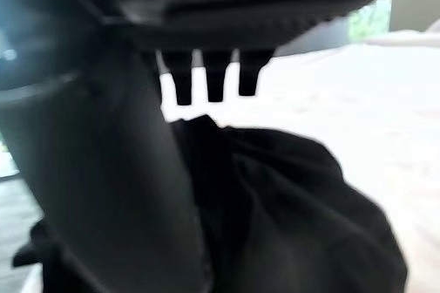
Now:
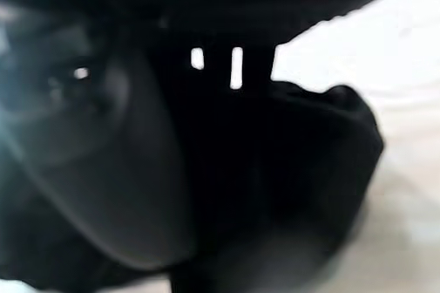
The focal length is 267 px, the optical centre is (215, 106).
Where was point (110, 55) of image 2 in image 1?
moved
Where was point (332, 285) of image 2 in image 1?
out of view
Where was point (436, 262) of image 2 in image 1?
out of view
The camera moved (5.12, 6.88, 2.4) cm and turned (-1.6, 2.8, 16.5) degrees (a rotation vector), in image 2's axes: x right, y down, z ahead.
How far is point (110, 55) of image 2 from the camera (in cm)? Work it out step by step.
Same point in image 1: it moved, so can't triangulate
Estimated depth ≈ 7.3 cm
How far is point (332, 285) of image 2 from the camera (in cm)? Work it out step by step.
Same point in image 1: out of view, so can't triangulate
Estimated depth ≈ 5.2 cm
